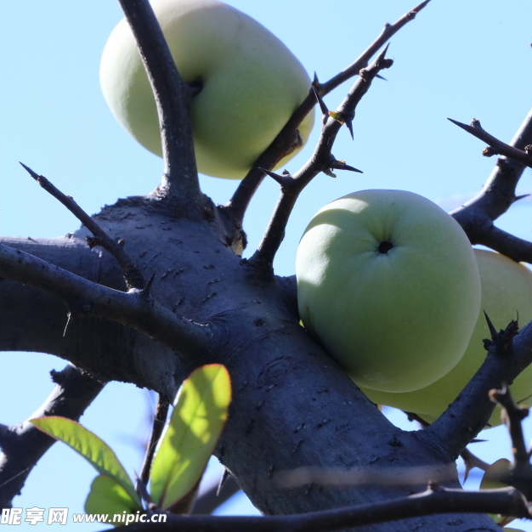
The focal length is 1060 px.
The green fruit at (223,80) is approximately 2.4 inches in width.
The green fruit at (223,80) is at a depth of 11.3 inches.
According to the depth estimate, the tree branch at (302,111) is 11.6 inches from the camera.
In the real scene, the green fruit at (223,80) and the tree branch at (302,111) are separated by 0.9 inches, point to point.
